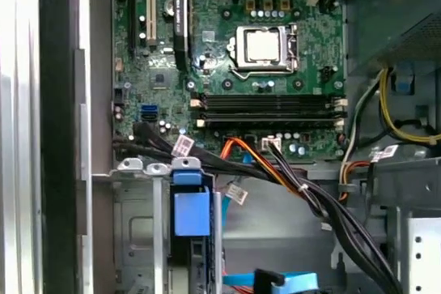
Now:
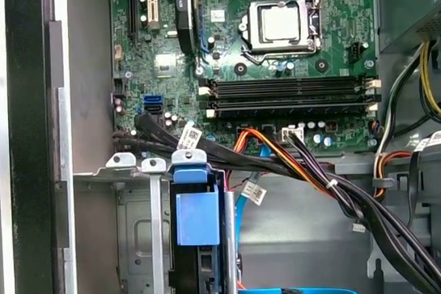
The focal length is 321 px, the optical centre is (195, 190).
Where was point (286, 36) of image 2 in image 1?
[267, 57]
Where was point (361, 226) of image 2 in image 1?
[327, 225]
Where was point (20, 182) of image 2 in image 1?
[49, 180]
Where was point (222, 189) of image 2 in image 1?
[211, 190]
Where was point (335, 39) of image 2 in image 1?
[310, 61]
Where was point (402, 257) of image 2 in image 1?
[357, 249]
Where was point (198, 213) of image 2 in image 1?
[192, 210]
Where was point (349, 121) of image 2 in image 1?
[321, 133]
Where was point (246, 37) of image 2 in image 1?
[233, 56]
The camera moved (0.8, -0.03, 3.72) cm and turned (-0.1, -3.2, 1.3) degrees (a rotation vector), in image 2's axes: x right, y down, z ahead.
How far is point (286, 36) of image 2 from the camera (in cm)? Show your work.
Match in image 1: (267, 57)
Lens distortion: small
With the camera's turn undone = (267, 57) rotated by (0.1, 3.2, -1.3) degrees = (283, 53)
Disparity in y = 53 - 36 = 17 px
Pixels from centre = 53 - 190 = -137 px
Depth = (focal length * move down - pixels from centre * move ahead) / disparity = (321 * (-0.03) - (-137) * 3.72) / 17 = (-9.63 - (-509.64)) / 17 = 500.01 / 17 = 29.4 cm
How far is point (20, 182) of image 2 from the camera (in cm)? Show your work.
Match in image 1: (49, 180)
Lens distortion: small
With the camera's turn undone = (49, 180) rotated by (0.1, 3.2, -1.3) degrees = (70, 183)
Disparity in x = 70 - 20 = 50 px
Pixels from centre = 70 - 195 = -125 px
Depth = (focal length * move right - pixels from centre * move ahead) / disparity = (321 * 0.8 - (-125) * 3.72) / 50 = (256.8 - (-465)) / 50 = 721.8 / 50 = 14.4 cm
